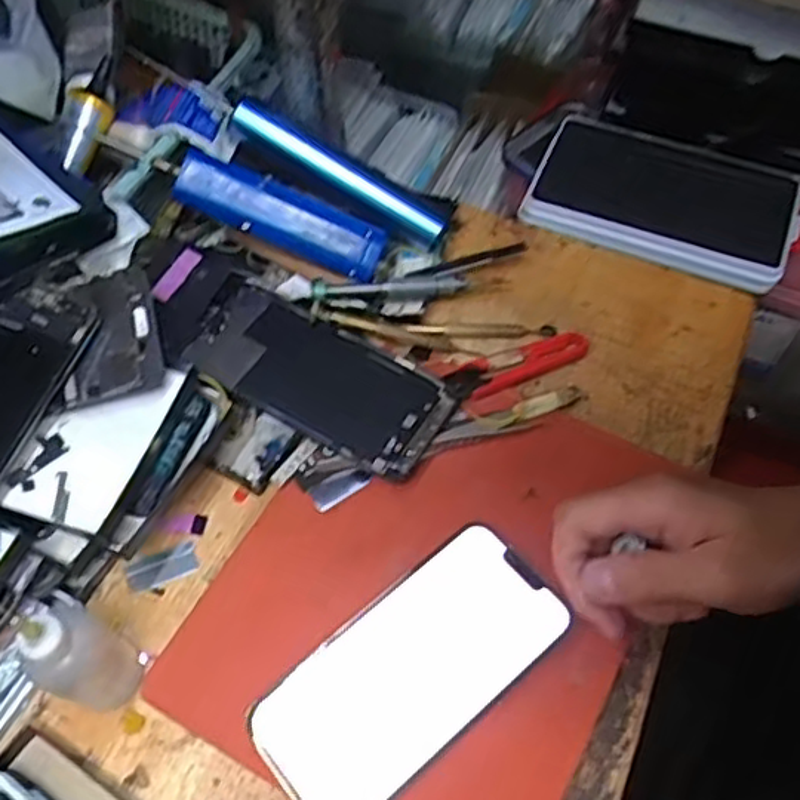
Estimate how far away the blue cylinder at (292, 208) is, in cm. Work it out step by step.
Edges: (179, 170), (381, 259)
Physical size ≈ 13.8 cm
Apparent size = √((381 − 179)² + (259 − 170)²) = 221 px
Focal length ≈ 840 px
Distance = focal length × physical size ÷ apparent size = 840 × 13.8 ÷ 221 = 52.5 cm
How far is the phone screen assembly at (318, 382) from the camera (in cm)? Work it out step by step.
Edges: (208, 317), (432, 443)
Physical size ≈ 15.4 cm
Apparent size = √((432 − 208)² + (443 − 317)²) = 257 px
Distance = focal length × physical size ÷ apparent size = 840 × 15.4 ÷ 257 = 50.3 cm
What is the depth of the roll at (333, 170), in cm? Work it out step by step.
Edges: (230, 116), (447, 231)
Physical size ≈ 16.1 cm
Apparent size = √((447 − 230)² + (231 − 116)²) = 246 px
Distance = focal length × physical size ÷ apparent size = 840 × 16.1 ÷ 246 = 55.0 cm
